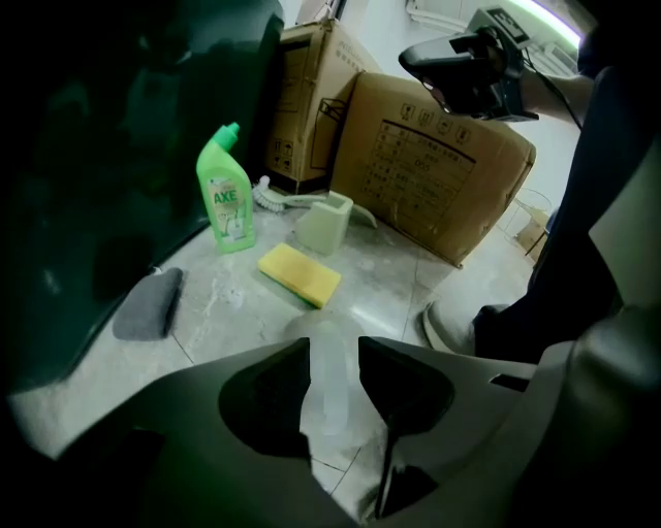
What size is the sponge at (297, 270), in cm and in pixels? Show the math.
Real size ≈ 14.5 cm
Opposite edges: (268, 252), (332, 292)
Apparent size = √((332 - 268)² + (292 - 252)²) = 75 px
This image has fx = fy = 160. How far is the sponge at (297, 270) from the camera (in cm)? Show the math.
Depth = focal length × real size / apparent size = 160 × 14.5 / 75 = 30.9 cm
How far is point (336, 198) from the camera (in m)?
0.352
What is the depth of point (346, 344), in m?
0.240
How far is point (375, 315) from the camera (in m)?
0.298
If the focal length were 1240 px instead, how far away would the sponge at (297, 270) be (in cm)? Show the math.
Depth = focal length × real size / apparent size = 1240 × 14.5 / 75 = 239.7 cm
